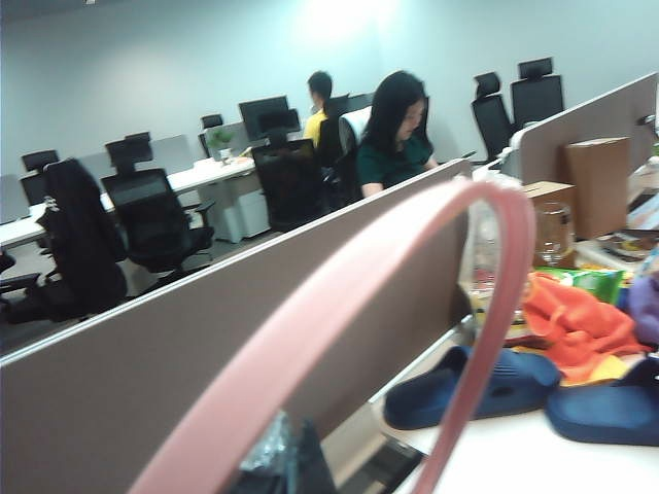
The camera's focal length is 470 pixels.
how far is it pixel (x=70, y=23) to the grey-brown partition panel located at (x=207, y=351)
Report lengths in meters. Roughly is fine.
5.51 meters.
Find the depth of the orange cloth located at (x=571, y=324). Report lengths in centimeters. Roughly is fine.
78 centimeters.
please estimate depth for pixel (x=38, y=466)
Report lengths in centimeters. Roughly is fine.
44 centimeters.
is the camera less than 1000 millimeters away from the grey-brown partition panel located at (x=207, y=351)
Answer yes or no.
Yes.
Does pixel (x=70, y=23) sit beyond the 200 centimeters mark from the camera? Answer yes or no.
Yes.
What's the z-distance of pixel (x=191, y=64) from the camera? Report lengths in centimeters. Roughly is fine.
527 centimeters.
